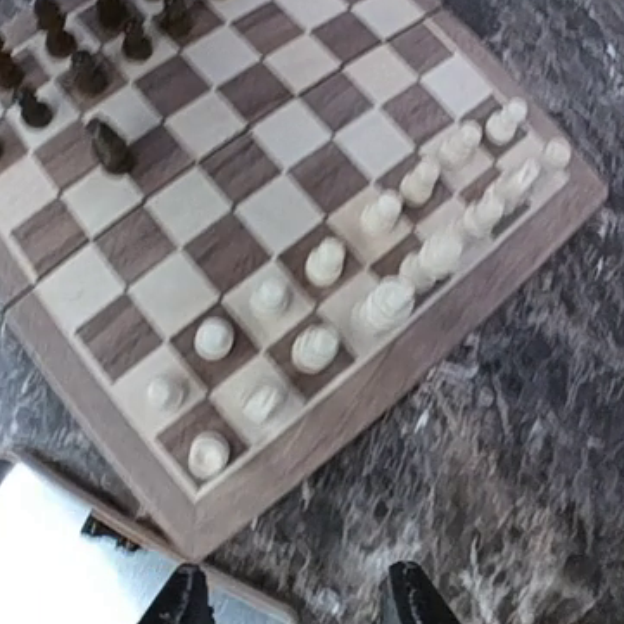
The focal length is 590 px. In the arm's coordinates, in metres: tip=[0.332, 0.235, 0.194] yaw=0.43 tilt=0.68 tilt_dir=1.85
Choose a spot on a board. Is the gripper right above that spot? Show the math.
Board: at (308, 85)
Where the gripper would land: (253, 492)
Offset right in the image ≈ 0.024 m
Offset up in the image ≈ 0.196 m
Image right, in the arm's axes = (cos(yaw), sin(yaw)) = (cos(0.43), sin(0.43)) = (0.909, 0.417)
Image up, in the arm's axes = (-sin(yaw), cos(yaw)) = (-0.417, 0.909)
Move = offset right × image right + offset up × image up = 0.024 × (0.909, 0.417) + 0.196 × (-0.417, 0.909) = (-0.060, 0.188) m
Target = tip + move = (0.332, 0.235) + (-0.060, 0.188) = (0.272, 0.423) m
Distance to move = √((-0.060)² + 0.188²) = 0.197 m
Lined up (within 0.02 m)? 0.197 ≥ 0.02, so no
